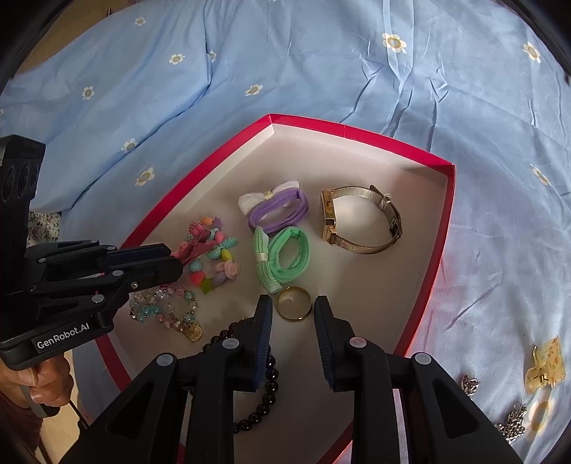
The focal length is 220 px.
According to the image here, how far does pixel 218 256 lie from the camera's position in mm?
159

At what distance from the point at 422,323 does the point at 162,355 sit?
0.451ft

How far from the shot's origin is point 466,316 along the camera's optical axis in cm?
10.4

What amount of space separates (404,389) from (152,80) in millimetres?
789

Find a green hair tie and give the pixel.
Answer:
(286,257)

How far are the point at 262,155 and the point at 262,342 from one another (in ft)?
0.649

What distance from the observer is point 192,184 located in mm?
192

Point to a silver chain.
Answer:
(514, 425)

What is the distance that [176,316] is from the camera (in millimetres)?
137

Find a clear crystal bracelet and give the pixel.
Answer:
[164,307]

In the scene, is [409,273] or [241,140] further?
[241,140]

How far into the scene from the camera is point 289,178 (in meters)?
0.197

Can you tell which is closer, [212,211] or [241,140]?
[212,211]

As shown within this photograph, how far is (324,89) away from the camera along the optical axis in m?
0.336

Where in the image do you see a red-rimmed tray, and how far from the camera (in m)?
[434,250], 0.120 m

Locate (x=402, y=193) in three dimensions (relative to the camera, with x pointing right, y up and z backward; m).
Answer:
(0.096, 0.043, -0.166)

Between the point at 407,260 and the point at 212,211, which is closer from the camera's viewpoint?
the point at 407,260

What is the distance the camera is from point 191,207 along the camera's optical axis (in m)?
0.199

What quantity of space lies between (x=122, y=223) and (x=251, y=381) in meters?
0.314

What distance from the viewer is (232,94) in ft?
1.443

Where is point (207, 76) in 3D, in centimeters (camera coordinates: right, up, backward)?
(-25.3, 51.3, -48.9)

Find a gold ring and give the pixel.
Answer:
[294, 302]

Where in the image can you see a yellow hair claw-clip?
[544, 366]
